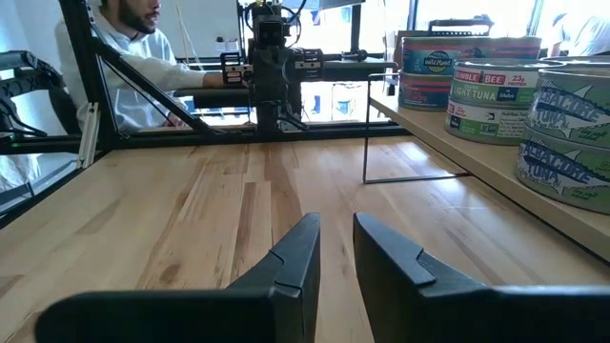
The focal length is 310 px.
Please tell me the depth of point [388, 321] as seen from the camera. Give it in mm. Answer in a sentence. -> The camera sees point [388, 321] at a depth of 73 mm.
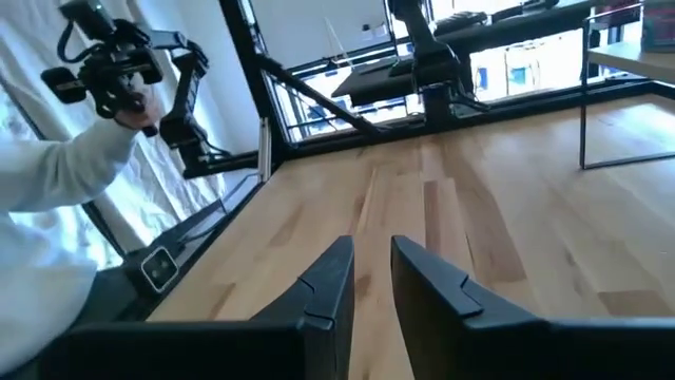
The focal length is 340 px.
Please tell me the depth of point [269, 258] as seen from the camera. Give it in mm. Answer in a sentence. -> The camera sees point [269, 258] at a depth of 441 mm.
